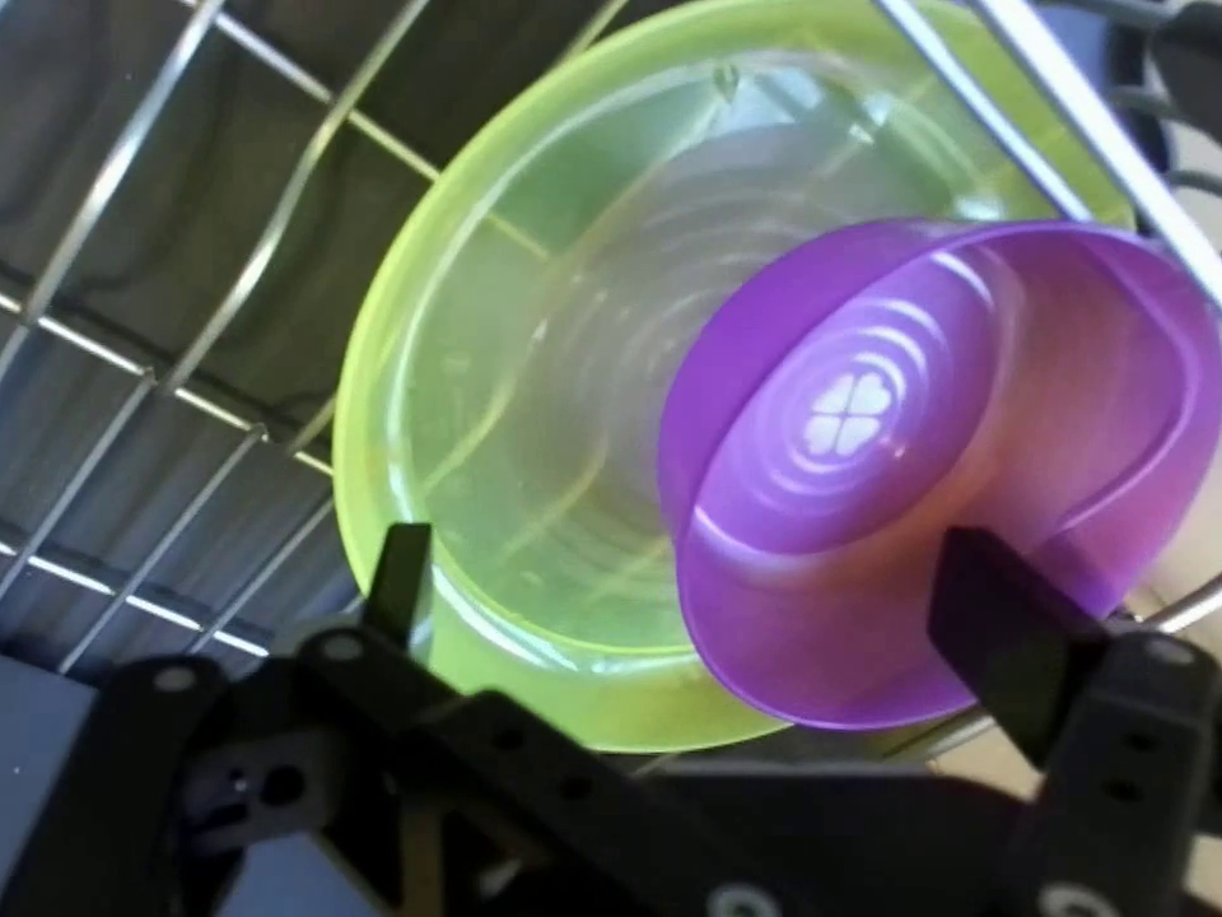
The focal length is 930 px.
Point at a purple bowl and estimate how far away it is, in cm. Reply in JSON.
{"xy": [952, 373], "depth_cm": 23.5}
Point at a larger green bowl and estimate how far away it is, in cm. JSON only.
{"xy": [755, 125], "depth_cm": 19.7}
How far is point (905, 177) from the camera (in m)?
0.206
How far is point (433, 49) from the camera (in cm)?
19.5
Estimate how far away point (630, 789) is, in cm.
8.3
